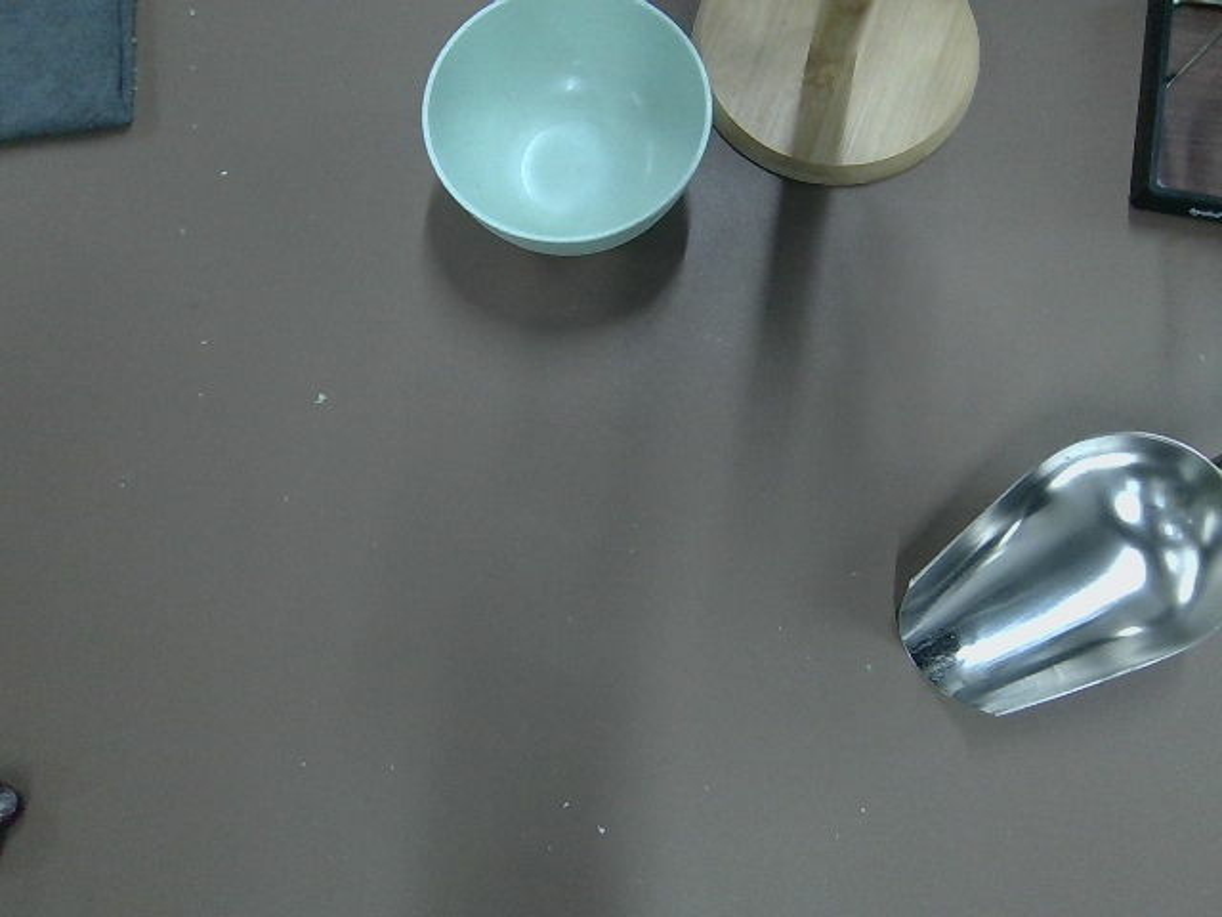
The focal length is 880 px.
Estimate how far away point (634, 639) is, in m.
0.416
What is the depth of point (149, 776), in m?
0.411
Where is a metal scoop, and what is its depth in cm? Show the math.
Location: (1083, 577)
Edge pixels: (1031, 472), (1106, 679)
Span in the image = √((1106 - 1031)² + (679 - 472)²) = 220 px
Real span ≈ 9.3 cm
Distance = focal length · real span / span in the image = 880 · 9.3 / 220 = 37.2 cm
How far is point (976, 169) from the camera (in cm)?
45.8
